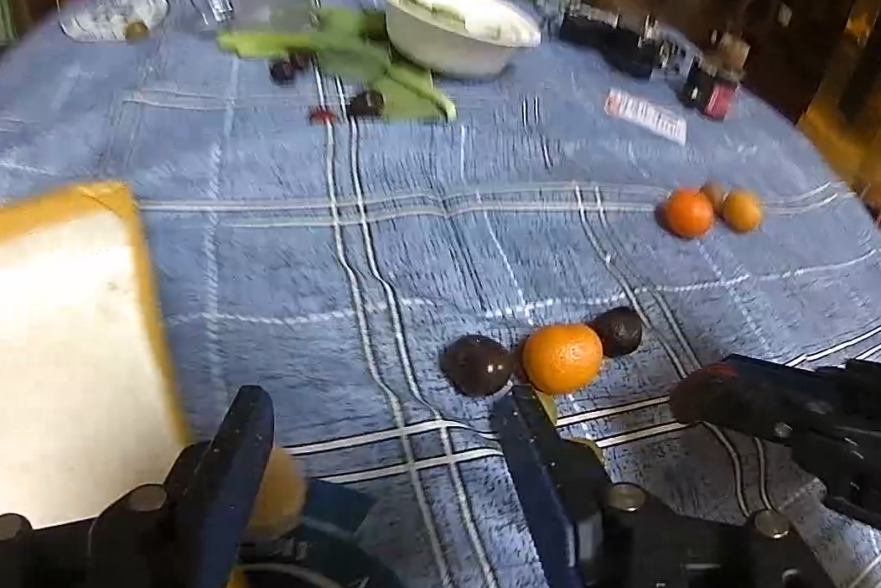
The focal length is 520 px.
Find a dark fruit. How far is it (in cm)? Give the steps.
Location: (475, 364)
Edge pixels: (453, 384), (501, 346)
Span in the image = √((501 - 453)² + (384 - 346)²) = 61 px
Actual span ≈ 2.6 cm
Distance = focal length × actual span / span in the image = 520 × 2.6 / 61 = 22.2 cm
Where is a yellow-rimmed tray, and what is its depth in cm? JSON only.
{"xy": [1, 364], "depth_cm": 19.1}
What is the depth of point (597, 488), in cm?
7.7
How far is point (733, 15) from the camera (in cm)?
254.6
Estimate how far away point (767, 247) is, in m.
0.319
